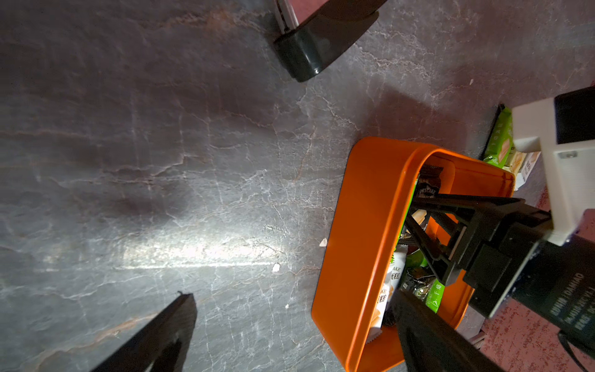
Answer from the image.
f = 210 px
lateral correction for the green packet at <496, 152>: Right 0.27 m
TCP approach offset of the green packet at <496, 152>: 0.21 m
